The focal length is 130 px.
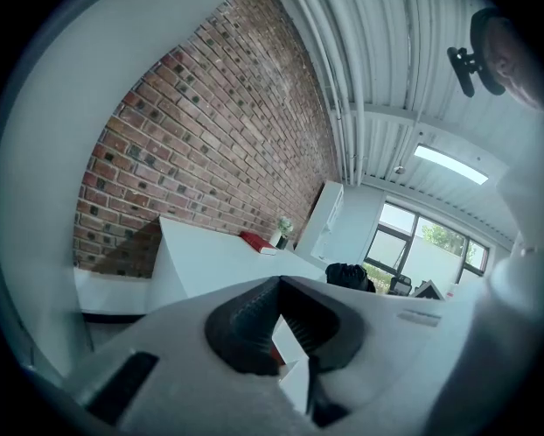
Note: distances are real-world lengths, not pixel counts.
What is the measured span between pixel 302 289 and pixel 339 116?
200.0 cm

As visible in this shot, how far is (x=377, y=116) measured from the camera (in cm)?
111.4

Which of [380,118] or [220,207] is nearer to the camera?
[220,207]

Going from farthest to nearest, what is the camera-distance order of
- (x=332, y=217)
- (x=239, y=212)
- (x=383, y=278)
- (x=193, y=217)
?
(x=383, y=278) > (x=332, y=217) > (x=239, y=212) > (x=193, y=217)

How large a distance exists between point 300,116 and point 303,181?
726 mm

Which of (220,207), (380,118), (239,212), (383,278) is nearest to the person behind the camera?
(220,207)

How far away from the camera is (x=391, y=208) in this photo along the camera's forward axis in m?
2.501

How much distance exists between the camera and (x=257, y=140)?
32.18 inches

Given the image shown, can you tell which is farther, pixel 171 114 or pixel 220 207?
pixel 220 207

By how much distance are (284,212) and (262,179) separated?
53.4 cm

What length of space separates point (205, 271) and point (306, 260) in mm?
1642

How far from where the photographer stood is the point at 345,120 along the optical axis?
129.7 centimetres

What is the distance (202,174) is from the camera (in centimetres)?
64.6

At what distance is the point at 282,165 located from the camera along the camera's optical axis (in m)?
1.119

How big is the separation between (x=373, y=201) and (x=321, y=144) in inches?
80.48

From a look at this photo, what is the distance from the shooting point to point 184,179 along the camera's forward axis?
0.585 metres

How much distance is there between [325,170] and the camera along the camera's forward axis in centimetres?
193.3

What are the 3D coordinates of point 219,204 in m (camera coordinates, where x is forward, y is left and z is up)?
(0.803, 0.330, 0.084)

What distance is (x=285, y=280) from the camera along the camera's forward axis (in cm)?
10.0

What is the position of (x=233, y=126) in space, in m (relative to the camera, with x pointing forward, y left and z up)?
(0.651, 0.229, 0.526)

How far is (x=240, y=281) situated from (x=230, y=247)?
303 millimetres

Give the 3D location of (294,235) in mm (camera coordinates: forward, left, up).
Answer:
(1877, -321, -248)

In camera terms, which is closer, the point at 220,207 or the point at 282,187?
the point at 220,207
